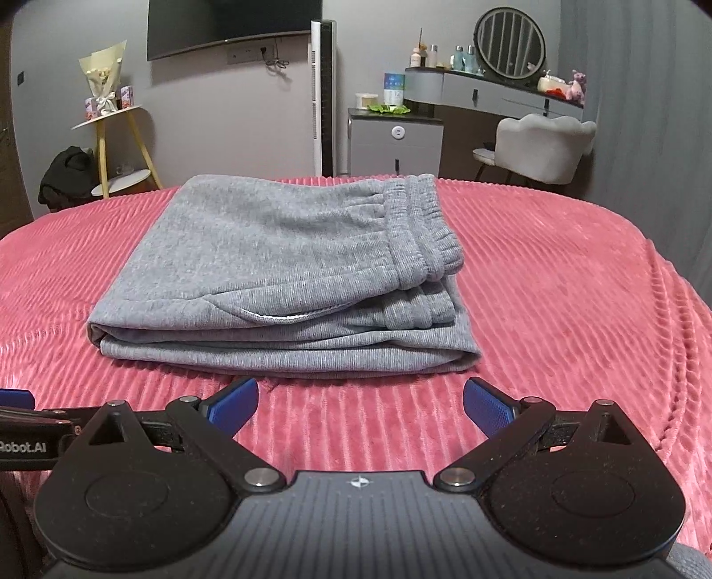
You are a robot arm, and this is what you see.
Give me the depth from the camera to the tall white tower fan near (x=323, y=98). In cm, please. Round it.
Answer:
131cm
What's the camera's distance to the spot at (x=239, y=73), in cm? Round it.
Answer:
137cm
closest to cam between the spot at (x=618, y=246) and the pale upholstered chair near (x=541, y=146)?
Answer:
the spot at (x=618, y=246)
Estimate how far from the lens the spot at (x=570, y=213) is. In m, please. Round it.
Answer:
0.55m
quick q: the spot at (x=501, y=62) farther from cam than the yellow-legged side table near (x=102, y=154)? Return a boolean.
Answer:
true
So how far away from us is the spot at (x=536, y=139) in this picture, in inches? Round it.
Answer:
43in
